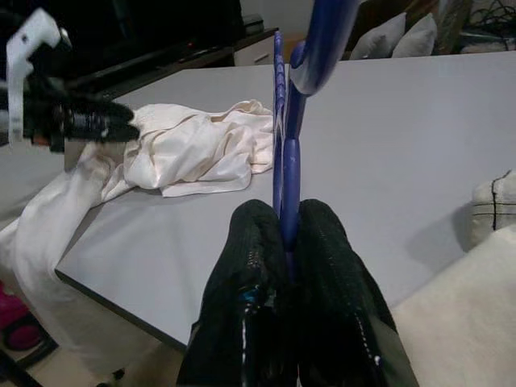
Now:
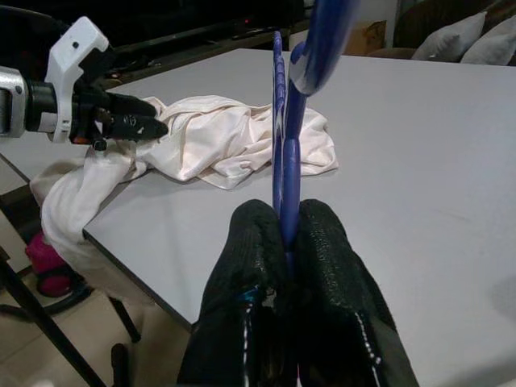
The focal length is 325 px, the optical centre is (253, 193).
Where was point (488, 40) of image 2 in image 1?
[410, 37]
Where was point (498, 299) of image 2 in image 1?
[418, 246]
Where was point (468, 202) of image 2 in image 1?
[393, 173]
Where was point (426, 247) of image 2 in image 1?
[360, 216]
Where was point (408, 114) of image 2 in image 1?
[341, 108]
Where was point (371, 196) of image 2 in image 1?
[311, 182]
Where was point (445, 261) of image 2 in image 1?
[376, 224]
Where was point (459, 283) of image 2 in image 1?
[388, 239]
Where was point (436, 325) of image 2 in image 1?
hidden
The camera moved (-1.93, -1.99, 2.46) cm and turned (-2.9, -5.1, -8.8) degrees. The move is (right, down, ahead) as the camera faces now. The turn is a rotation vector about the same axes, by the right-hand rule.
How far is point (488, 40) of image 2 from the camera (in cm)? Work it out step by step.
Match in image 1: (410, 37)
Lens distortion: small
Without the rotation = (410, 37) rotated by (2.9, 5.1, 8.8) degrees = (478, 38)
Parallax in x = 478 - 488 = -10 px
Pixels from centre = 478 - 253 = 225 px
Depth = (focal length * move right - pixels from centre * move ahead) / parallax = (325 * (-1.93) - 225 * 2.46) / (-10) = (-627.25 - 553.5) / (-10) = -1180.75 / (-10) = 118.1 cm
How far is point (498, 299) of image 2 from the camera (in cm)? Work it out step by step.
Match in image 1: (418, 246)
Lens distortion: small
Without the rotation = (418, 246) rotated by (2.9, 5.1, 8.8) degrees = (445, 259)
Parallax in x = 445 - 498 = -53 px
Pixels from centre = 445 - 253 = 192 px
Depth = (focal length * move right - pixels from centre * move ahead) / parallax = (325 * (-1.93) - 192 * 2.46) / (-53) = (-627.25 - 472.32) / (-53) = -1099.57 / (-53) = 20.7 cm
